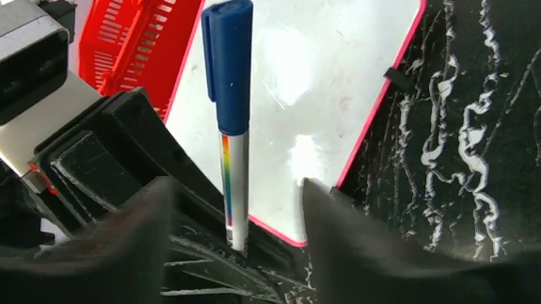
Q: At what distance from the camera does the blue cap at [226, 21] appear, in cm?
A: 9.4
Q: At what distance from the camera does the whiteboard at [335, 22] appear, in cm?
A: 43.9
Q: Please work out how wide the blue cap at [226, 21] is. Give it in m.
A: 0.013
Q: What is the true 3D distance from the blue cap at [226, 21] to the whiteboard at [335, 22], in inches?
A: 14.9
